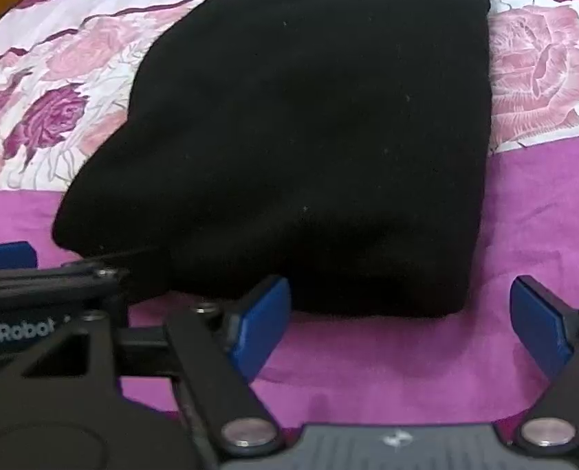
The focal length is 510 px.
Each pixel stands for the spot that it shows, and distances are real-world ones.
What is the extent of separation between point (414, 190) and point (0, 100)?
0.50m

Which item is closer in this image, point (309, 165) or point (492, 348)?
point (492, 348)

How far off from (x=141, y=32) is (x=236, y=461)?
0.47 metres

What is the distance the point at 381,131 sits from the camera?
179 millimetres

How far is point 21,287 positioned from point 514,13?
293 millimetres

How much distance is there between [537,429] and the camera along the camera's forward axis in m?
0.06

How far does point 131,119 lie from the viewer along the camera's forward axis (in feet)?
0.83

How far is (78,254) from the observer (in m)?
0.24

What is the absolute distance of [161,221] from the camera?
209 millimetres

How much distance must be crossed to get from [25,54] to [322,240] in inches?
23.48

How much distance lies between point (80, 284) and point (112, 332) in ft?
0.10

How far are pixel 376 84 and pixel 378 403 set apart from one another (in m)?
0.12

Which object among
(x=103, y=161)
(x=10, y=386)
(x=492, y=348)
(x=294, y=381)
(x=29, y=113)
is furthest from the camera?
(x=29, y=113)

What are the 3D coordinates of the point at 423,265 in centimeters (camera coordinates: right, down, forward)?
(4.2, 1.0, 15.9)

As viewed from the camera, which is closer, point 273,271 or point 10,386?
point 10,386

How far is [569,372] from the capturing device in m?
0.07

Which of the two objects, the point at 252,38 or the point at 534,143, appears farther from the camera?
the point at 252,38

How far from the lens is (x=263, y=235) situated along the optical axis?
0.594 ft

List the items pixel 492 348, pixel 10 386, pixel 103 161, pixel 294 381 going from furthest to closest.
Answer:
1. pixel 103 161
2. pixel 294 381
3. pixel 492 348
4. pixel 10 386

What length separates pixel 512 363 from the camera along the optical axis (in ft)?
0.49

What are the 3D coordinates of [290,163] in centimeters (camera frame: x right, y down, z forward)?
(0.0, -2.7, 19.1)

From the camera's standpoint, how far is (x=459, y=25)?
20.4cm

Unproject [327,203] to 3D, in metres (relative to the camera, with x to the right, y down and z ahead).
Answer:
(0.013, -0.010, 0.170)
